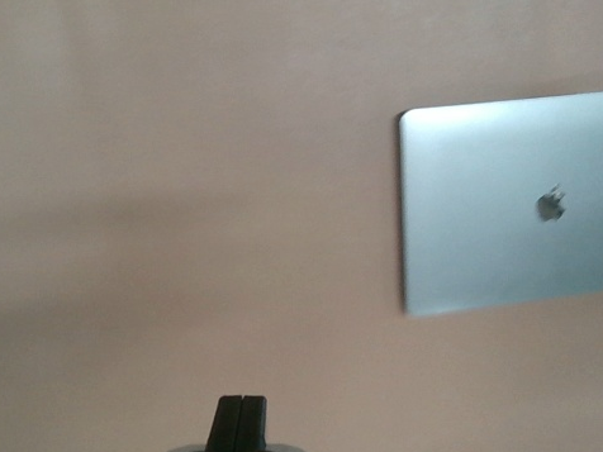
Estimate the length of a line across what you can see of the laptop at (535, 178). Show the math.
Actual size ≈ 21.1 cm
Opposite edges: (528, 99), (546, 298)
Apparent size = sqrt((546 - 528)^2 + (298 - 99)^2) = 200 px
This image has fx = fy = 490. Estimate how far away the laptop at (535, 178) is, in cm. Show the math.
Distance = focal length * actual size / apparent size = 490 * 21.1 / 200 = 51.7 cm
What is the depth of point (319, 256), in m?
0.490
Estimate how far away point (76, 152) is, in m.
0.439
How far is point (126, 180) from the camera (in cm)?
45.0
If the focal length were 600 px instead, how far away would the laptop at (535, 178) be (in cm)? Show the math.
Distance = focal length * actual size / apparent size = 600 * 21.1 / 200 = 63.3 cm
